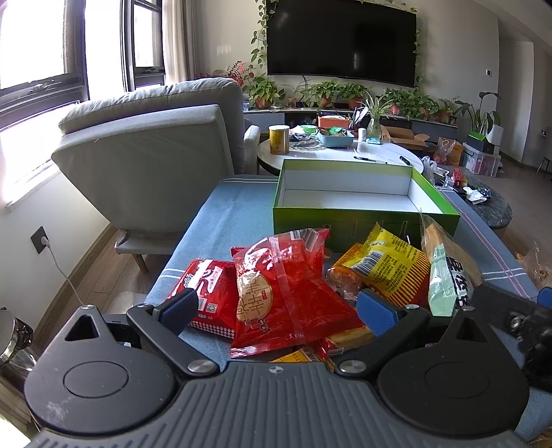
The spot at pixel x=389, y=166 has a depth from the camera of 18 inches.
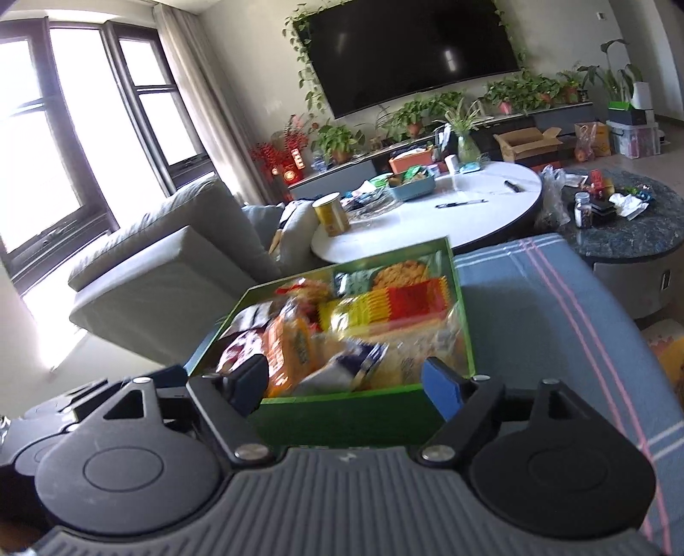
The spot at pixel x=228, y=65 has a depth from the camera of 79 inches.
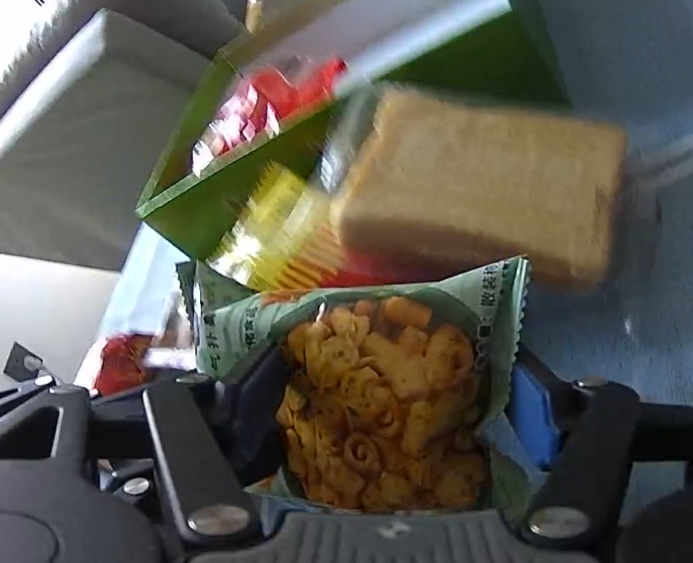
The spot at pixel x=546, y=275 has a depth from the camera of 7 inches.
